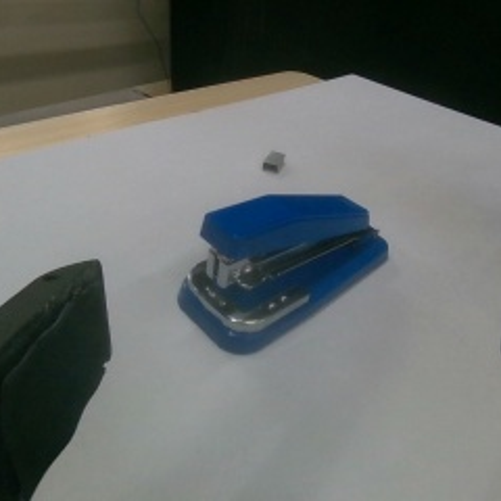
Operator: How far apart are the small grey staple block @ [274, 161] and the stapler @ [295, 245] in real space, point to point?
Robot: About 0.158 m
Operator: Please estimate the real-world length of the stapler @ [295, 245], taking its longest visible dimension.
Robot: About 0.114 m
